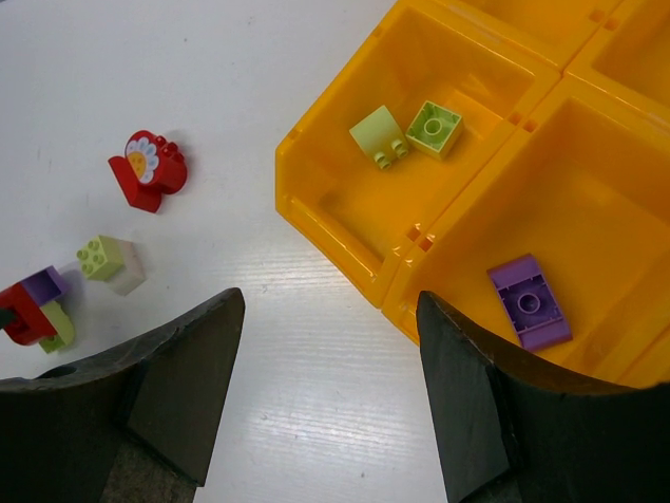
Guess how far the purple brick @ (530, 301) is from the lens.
Close to 263 mm.
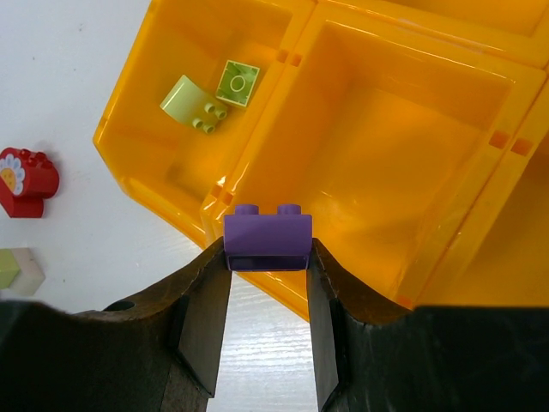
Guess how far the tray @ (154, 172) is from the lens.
Close to 299 mm.
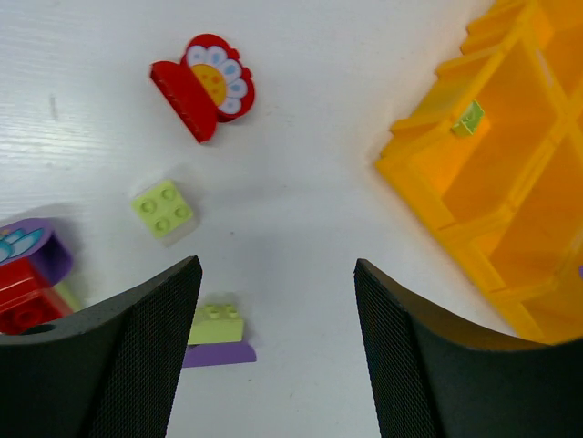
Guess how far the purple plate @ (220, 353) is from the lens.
Close to 288 mm.
